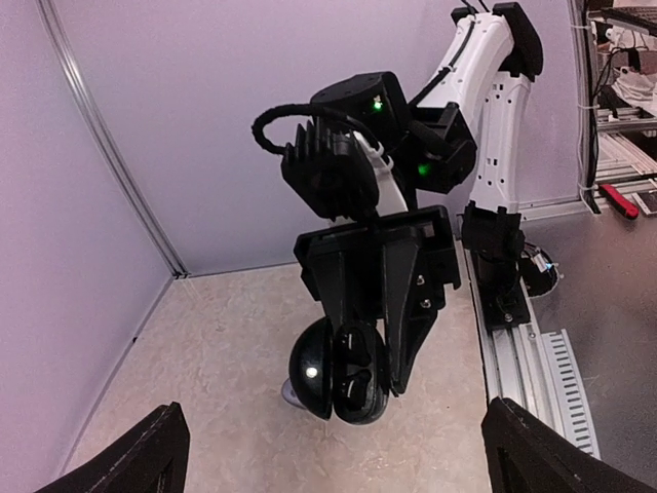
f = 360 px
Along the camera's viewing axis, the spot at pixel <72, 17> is 559 mm out.
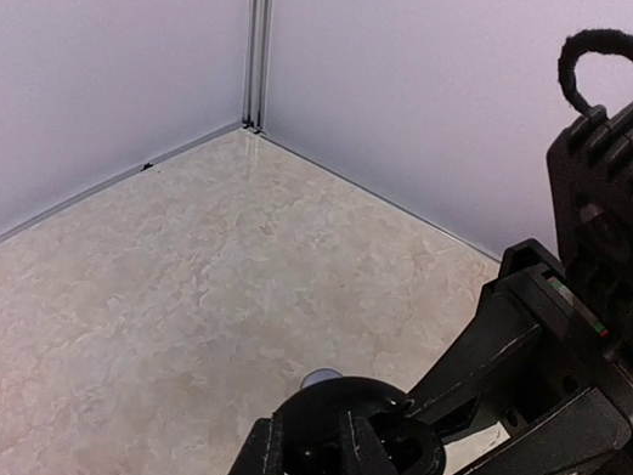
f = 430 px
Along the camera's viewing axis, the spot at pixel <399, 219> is 618 mm out.
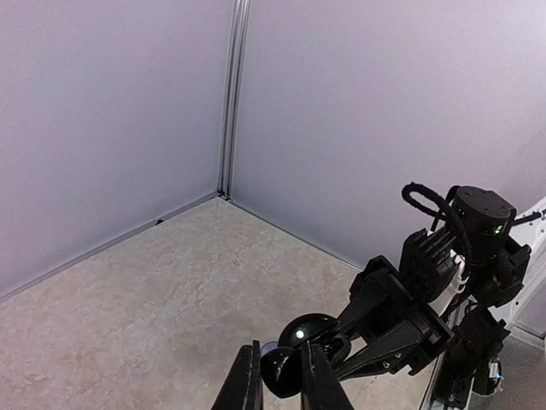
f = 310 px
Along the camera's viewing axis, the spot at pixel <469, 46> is 461 mm out.
